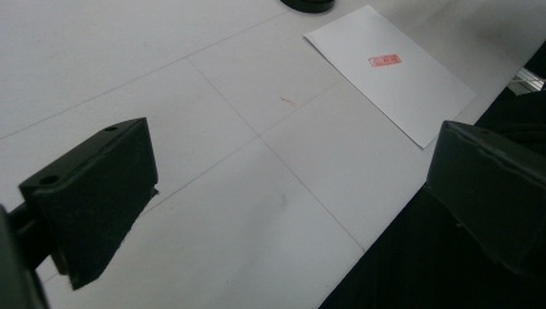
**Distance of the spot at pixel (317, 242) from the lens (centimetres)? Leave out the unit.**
17.9

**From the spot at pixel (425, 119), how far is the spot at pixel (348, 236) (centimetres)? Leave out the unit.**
13.5

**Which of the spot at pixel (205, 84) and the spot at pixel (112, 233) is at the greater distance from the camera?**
spot at pixel (205, 84)

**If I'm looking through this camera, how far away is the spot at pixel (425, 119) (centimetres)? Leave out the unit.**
24.5

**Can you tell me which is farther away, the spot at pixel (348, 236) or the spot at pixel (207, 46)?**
spot at pixel (207, 46)

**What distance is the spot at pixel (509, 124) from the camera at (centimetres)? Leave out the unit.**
25.6

